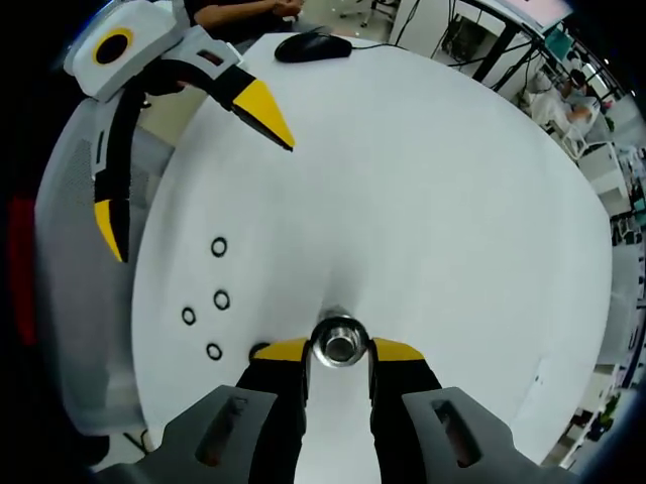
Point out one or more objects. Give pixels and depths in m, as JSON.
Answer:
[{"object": "large shiny steel washer", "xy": [338, 344], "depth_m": 0.114}]

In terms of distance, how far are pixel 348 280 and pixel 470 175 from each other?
0.596 feet

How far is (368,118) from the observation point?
0.657 feet

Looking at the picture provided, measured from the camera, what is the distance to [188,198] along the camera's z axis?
0.184 metres

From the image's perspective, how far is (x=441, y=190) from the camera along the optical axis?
0.192 meters

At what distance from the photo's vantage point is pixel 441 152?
0.649 feet

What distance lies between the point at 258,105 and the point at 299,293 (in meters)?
0.144

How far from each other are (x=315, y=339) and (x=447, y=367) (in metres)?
0.154

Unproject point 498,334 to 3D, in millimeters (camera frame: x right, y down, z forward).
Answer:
(193, 101, 174)

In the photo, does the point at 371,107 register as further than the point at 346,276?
Yes

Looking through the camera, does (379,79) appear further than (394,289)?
Yes

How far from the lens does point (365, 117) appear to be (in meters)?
0.200

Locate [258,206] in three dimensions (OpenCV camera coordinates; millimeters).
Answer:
(-65, -37, 184)

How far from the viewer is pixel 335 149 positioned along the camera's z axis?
19.4 centimetres

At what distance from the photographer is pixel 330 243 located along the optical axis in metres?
0.182

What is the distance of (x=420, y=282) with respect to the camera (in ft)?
0.589

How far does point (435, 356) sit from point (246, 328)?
180 millimetres
